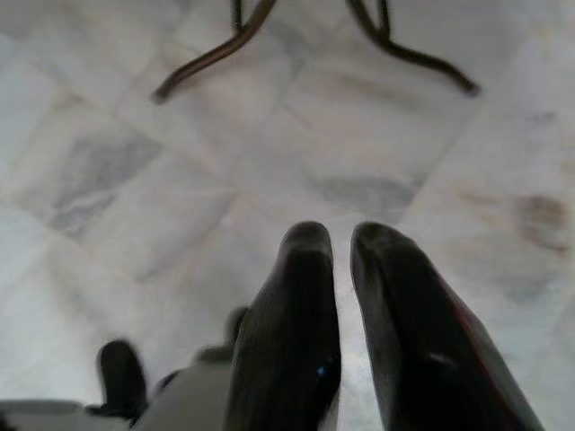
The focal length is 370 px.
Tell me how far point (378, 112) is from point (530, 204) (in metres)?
0.338

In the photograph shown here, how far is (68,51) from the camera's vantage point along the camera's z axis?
836 millimetres

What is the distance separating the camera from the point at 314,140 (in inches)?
28.23

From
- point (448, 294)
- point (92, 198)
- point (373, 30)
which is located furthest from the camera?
point (92, 198)

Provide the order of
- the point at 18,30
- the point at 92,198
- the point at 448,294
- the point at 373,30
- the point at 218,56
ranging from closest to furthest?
the point at 448,294 < the point at 373,30 < the point at 218,56 < the point at 92,198 < the point at 18,30

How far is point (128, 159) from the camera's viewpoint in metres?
0.724

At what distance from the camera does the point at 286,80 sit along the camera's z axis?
76.0cm

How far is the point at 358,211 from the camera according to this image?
67.9cm

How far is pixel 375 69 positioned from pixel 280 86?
214 millimetres

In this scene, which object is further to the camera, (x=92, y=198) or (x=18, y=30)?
(x=18, y=30)

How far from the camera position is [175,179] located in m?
0.705

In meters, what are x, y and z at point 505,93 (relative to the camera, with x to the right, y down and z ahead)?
(0.473, -0.257, 0.783)

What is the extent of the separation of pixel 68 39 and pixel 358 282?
1.013m

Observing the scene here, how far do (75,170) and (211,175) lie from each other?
283 millimetres

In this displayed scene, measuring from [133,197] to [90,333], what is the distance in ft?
0.853

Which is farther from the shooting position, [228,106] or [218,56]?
[228,106]

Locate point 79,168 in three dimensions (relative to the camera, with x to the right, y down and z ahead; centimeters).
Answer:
(-42.0, -8.8, 72.7)

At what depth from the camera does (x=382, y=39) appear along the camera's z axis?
1.941ft

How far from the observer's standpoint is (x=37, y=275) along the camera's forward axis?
67.7 centimetres

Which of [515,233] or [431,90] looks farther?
[431,90]

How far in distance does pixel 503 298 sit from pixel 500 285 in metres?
0.022

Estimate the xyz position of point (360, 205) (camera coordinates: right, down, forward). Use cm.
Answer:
(13.7, -1.3, 68.1)

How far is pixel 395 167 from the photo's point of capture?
702 mm
